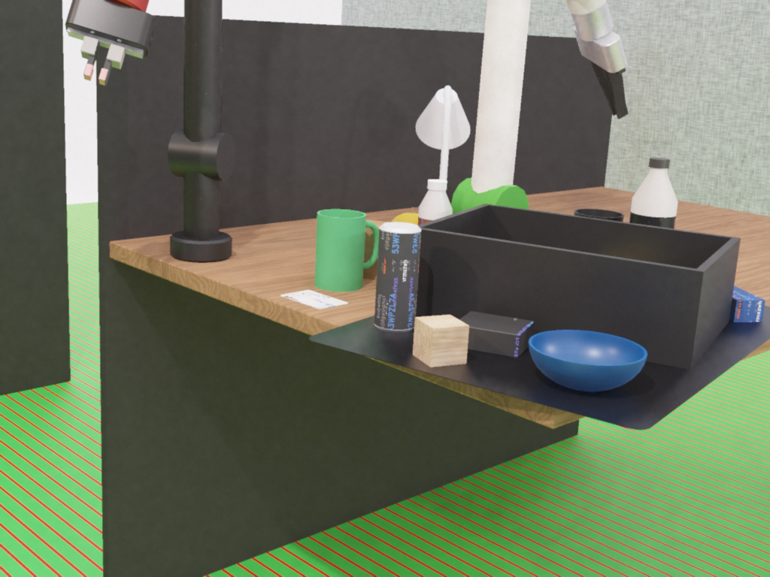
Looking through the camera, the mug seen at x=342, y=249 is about 1.49 metres away.
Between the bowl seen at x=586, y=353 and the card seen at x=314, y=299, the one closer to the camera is the bowl.
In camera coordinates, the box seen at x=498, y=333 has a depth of 1.24 metres.
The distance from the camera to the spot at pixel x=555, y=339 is 1.21 metres.
